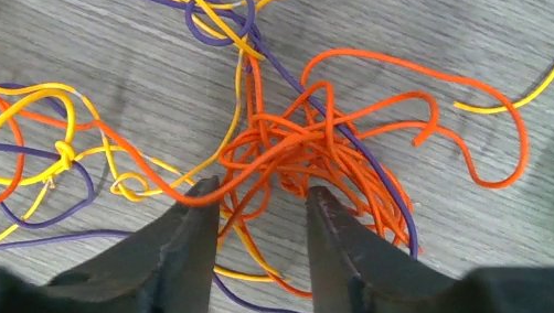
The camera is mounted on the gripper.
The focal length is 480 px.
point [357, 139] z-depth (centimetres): 15.3
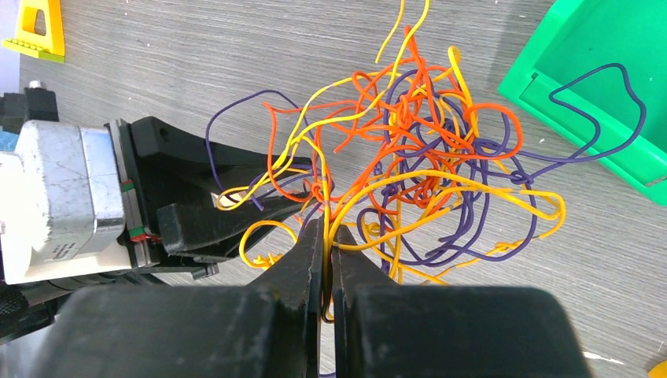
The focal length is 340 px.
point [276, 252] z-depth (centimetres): 36.3
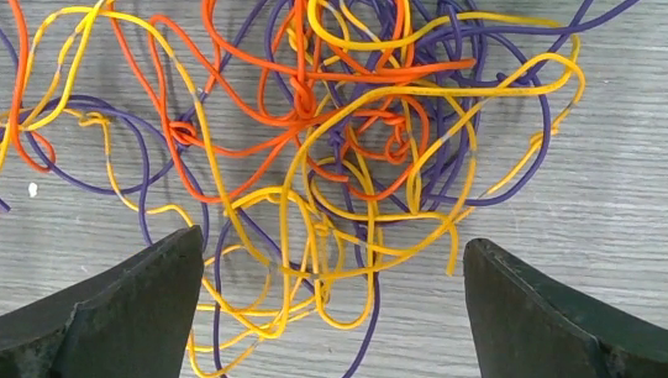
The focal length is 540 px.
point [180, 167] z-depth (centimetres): 19.4
